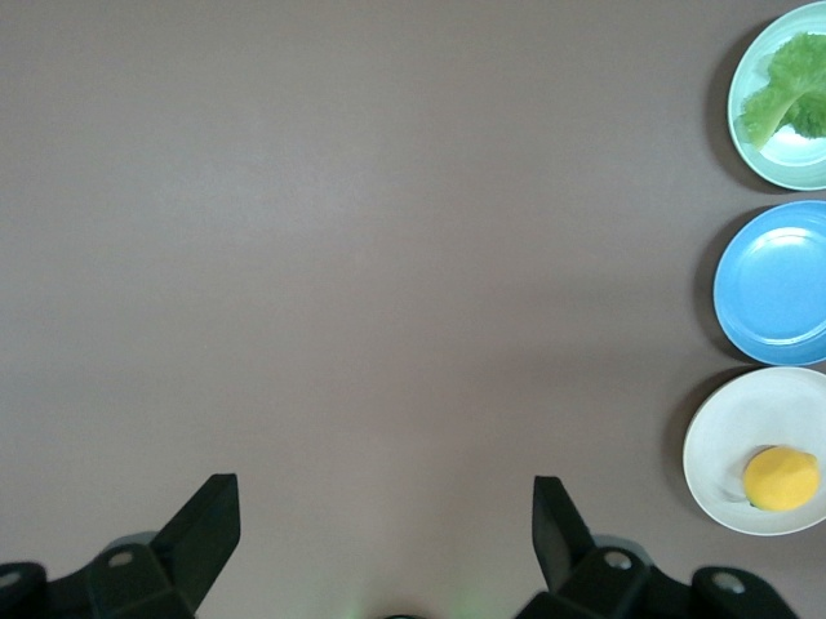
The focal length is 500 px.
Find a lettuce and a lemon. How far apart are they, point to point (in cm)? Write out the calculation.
Lettuce: at (790, 92), depth ≈ 55.7 cm
Lemon: at (781, 479), depth ≈ 60.4 cm
Gap in the image plane ≈ 45.1 cm
Depth gap = 60.4 - 55.7 = 4.7 cm
Total distance = sqrt(gap in the image plane^2 + depth gap^2) = sqrt(45.1^2 + 4.7^2) = 45.3 cm
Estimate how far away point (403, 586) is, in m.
0.703
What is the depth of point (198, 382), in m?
0.662
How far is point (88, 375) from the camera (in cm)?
66.6
